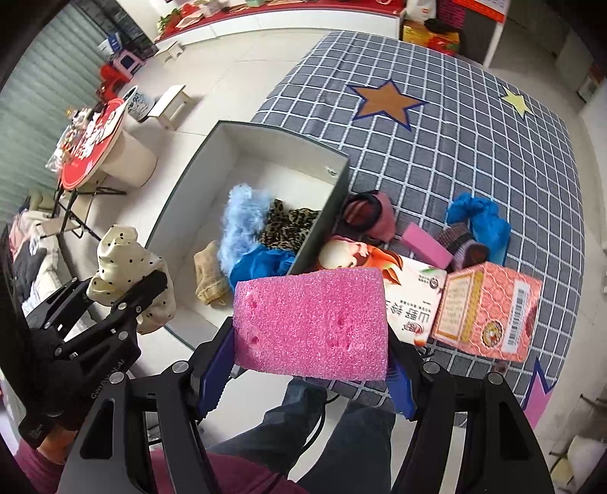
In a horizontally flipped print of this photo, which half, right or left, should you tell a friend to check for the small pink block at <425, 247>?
Left.
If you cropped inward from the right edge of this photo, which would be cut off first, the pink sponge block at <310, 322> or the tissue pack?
The tissue pack.
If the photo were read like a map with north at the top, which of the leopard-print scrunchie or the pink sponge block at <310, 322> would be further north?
The leopard-print scrunchie.
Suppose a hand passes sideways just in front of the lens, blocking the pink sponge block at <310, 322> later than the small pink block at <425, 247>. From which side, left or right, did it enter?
Right.
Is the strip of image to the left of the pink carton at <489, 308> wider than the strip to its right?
Yes.
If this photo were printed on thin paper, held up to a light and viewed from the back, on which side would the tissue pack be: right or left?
Left.
